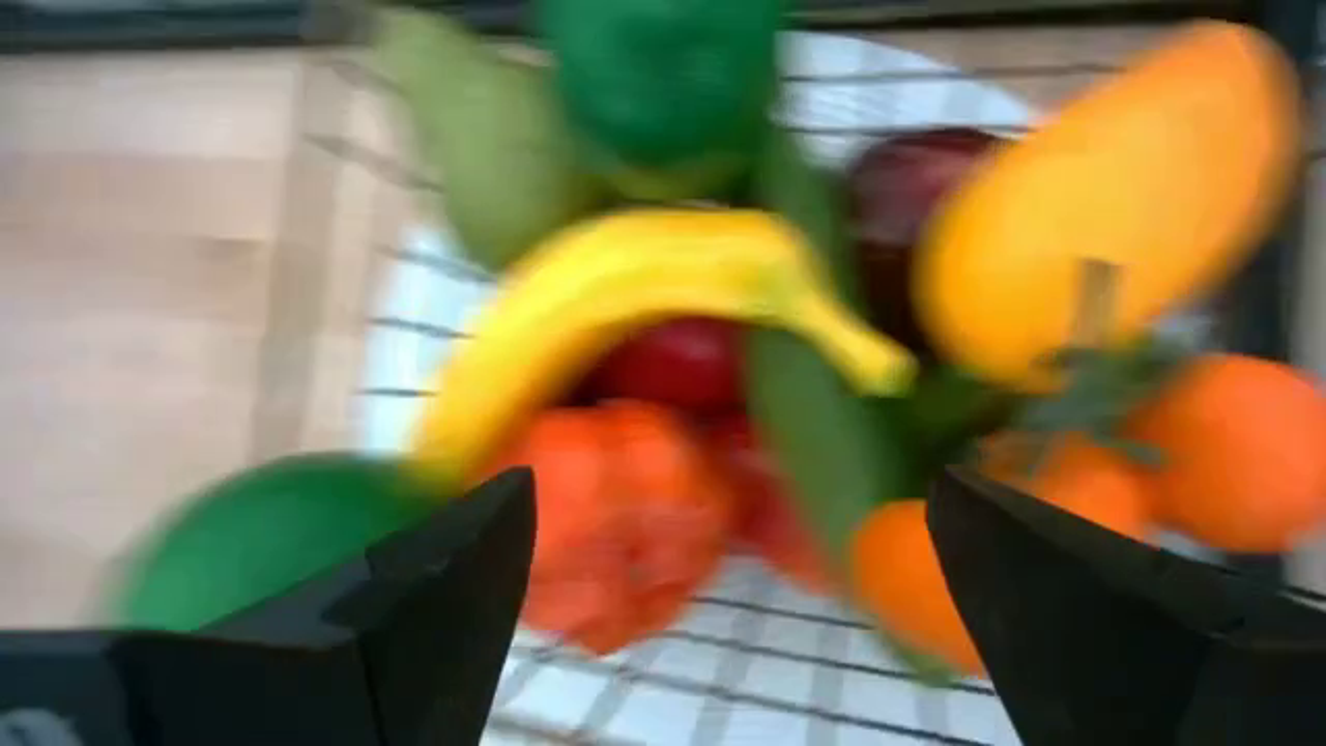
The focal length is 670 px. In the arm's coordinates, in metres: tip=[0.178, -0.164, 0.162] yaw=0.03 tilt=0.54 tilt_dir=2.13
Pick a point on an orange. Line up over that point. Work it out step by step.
Orange: pixel (1231, 421)
Spot straight below the gripper: (785, 471)
Error right in the image ≈ 0.096 m
Error up in the image ≈ 0.013 m
Image right, in the arm's axes = (cos(yaw), sin(yaw)) = (cos(0.03), sin(0.03)) = (1.000, 0.030)
Image up, in the arm's axes = (-sin(yaw), cos(yaw)) = (-0.030, 1.000)
Move = error right × image right + error up × image up = 0.096 × (1.000, 0.030) + 0.013 × (-0.030, 1.000) = (0.096, 0.016) m
Target = tip + move = (0.178, -0.164) + (0.096, 0.016) = (0.274, -0.148) m
Length of the move = √(0.096² + 0.016²) = 0.097 m
Lined up before the move (within 0.02 m)? 0.097 ≥ 0.02, so no
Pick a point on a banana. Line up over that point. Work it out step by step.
Banana: pixel (643, 266)
Spot straight below the gripper: (785, 471)
Error right in the image ≈ -0.034 m
Error up in the image ≈ 0.054 m
Image right, in the arm's axes = (cos(yaw), sin(yaw)) = (cos(0.03), sin(0.03)) = (1.000, 0.030)
Image up, in the arm's axes = (-sin(yaw), cos(yaw)) = (-0.030, 1.000)
Move = error right × image right + error up × image up = -0.034 × (1.000, 0.030) + 0.054 × (-0.030, 1.000) = (-0.036, 0.053) m
Target = tip + move = (0.178, -0.164) + (-0.036, 0.053) = (0.142, -0.111) m
Length of the move = √((-0.036)² + 0.053²) = 0.064 m
Lined up before the move (within 0.02 m)? 0.064 ≥ 0.02, so no
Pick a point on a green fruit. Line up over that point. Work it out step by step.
Green fruit: pixel (301, 510)
Spot straight below the gripper: (785, 471)
Error right in the image ≈ -0.104 m
Error up in the image ≈ -0.009 m
Image right, in the arm's axes = (cos(yaw), sin(yaw)) = (cos(0.03), sin(0.03)) = (1.000, 0.030)
Image up, in the arm's axes = (-sin(yaw), cos(yaw)) = (-0.030, 1.000)
Move = error right × image right + error up × image up = -0.104 × (1.000, 0.030) + (-0.009) × (-0.030, 1.000) = (-0.104, -0.012) m
Target = tip + move = (0.178, -0.164) + (-0.104, -0.012) = (0.074, -0.176) m
Length of the move = √((-0.104)² + (-0.012)²) = 0.105 m
Lined up before the move (within 0.02 m)? 0.105 ≥ 0.02, so no
